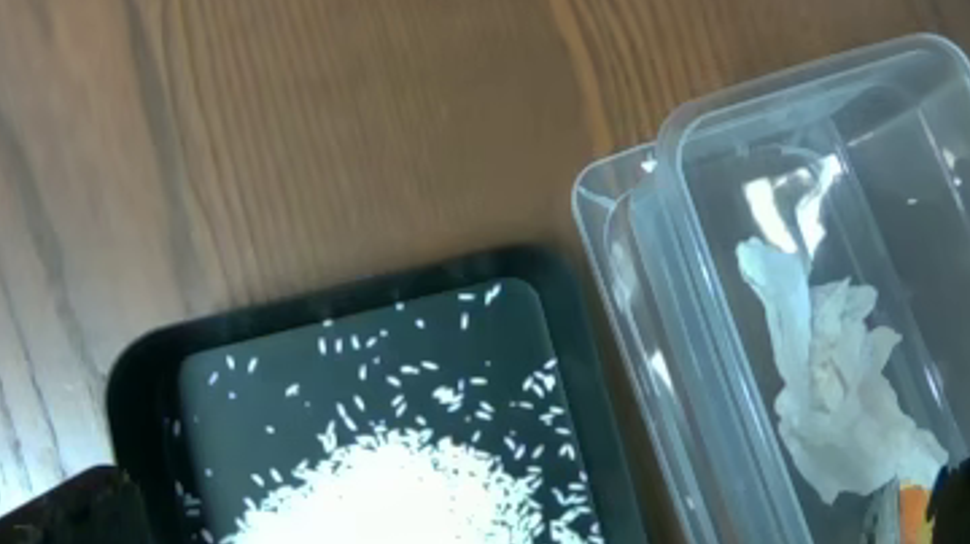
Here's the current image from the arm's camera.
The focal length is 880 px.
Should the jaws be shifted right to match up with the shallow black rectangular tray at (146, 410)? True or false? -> False
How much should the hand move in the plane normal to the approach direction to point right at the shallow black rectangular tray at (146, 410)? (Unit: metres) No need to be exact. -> Left: 0.16 metres, down: 0.16 metres
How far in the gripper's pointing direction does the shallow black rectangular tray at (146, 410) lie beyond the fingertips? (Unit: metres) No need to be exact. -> 0.21 metres
